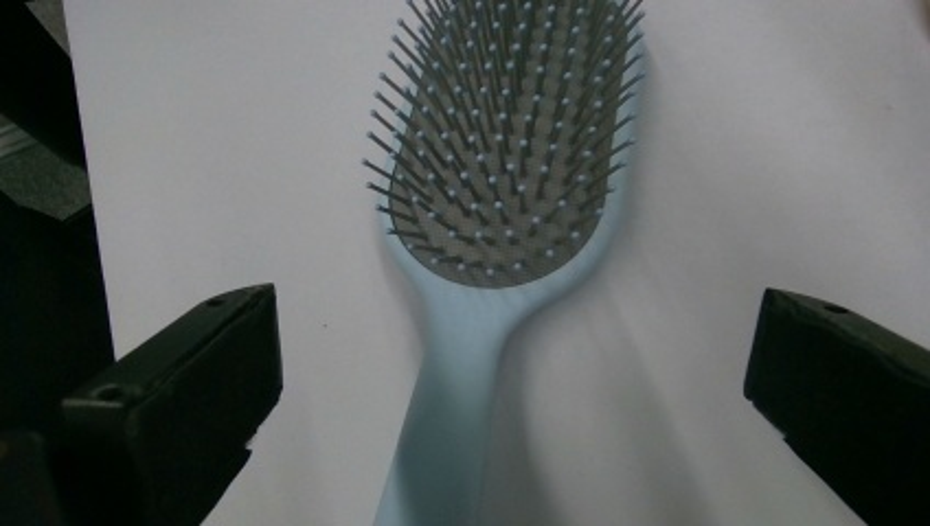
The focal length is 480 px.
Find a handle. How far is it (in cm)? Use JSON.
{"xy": [431, 498], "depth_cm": 11.2}
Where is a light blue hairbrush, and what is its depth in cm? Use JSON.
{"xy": [505, 121], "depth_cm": 13.0}
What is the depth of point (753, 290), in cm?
13.3
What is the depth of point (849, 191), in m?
0.136
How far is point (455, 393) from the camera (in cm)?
12.2
